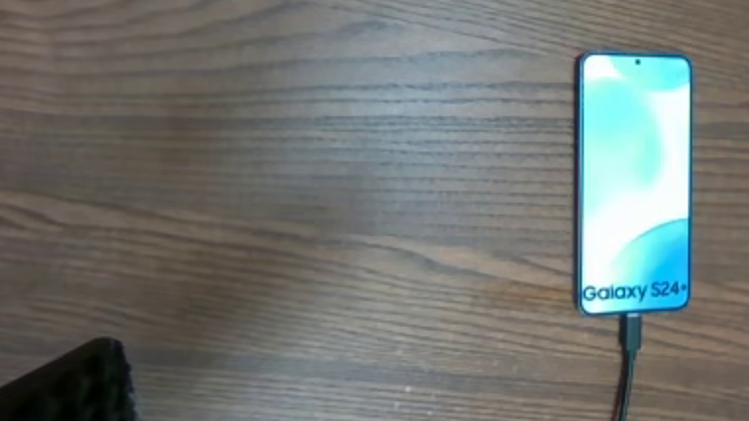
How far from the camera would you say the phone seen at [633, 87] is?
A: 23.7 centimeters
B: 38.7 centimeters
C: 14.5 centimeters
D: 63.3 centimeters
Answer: B
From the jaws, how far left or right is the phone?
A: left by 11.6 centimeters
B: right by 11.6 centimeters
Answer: B
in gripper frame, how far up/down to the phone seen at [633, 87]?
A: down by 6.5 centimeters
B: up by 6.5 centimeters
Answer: A
